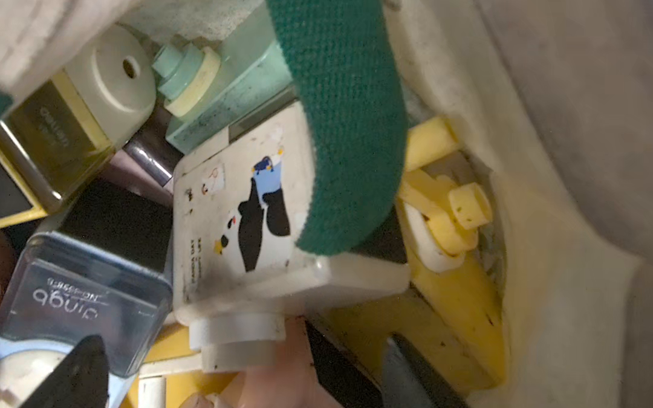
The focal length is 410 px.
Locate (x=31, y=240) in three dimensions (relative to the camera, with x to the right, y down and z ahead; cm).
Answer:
(-12.9, 1.6, 16.1)

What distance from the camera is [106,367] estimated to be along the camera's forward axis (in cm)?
8.9

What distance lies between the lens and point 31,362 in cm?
16.9

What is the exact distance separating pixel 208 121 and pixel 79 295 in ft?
0.30

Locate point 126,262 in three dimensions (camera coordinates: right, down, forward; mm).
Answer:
(-89, 24, 172)

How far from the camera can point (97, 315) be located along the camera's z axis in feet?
0.57

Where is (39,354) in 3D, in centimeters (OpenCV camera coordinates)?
(-12.7, 6.2, 16.9)

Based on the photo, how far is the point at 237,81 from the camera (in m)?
0.16

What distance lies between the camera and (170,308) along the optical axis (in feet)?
0.61

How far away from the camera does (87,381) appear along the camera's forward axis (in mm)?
81

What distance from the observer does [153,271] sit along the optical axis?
0.18 meters

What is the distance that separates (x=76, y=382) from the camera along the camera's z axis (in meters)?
0.08

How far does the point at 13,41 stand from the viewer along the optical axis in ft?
0.20

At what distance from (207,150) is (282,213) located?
5.7 cm
